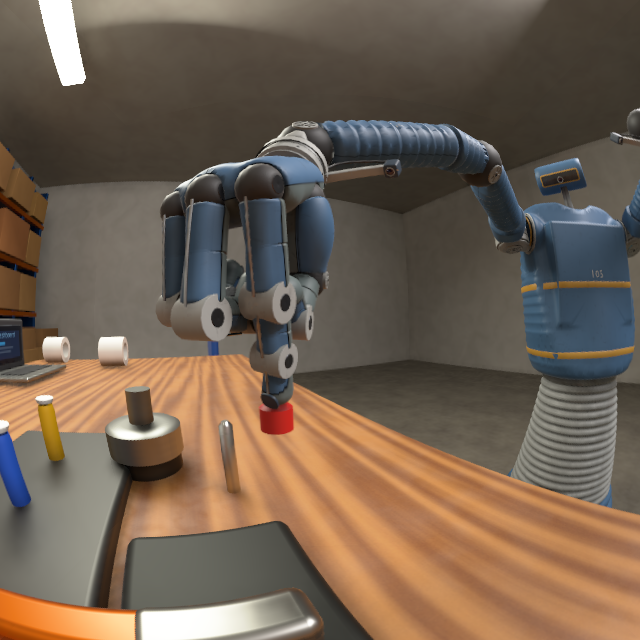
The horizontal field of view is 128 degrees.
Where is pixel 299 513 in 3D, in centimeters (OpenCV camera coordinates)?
(-2.1, 19.7, 24.7)

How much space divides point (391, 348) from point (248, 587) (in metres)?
6.248

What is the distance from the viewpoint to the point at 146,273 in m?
4.043

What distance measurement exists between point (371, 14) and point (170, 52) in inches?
71.55

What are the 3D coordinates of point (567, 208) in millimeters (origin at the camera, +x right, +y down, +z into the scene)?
(872, -393, 692)

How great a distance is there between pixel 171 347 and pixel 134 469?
4.519 meters

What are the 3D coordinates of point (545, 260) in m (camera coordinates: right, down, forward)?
(0.748, -0.197, 0.734)

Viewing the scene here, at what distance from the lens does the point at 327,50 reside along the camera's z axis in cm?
184.0

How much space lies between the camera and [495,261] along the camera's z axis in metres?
4.272

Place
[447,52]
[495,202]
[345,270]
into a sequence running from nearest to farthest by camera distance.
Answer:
1. [495,202]
2. [447,52]
3. [345,270]

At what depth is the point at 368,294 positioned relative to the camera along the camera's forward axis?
5889mm

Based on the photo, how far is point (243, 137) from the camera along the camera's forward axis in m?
3.259

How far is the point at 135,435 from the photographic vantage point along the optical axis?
275 mm

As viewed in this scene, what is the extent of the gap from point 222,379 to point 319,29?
2807 millimetres

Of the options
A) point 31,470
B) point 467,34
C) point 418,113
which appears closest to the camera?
point 31,470

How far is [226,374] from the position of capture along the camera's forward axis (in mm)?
1052

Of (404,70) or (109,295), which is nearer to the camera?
(404,70)

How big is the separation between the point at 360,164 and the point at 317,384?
399.4 centimetres

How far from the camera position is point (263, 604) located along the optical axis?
0.245 feet

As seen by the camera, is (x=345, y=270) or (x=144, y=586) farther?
(x=345, y=270)

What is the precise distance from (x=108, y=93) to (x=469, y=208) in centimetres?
586.9

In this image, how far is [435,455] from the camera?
1.165 ft

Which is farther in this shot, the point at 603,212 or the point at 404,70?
the point at 404,70
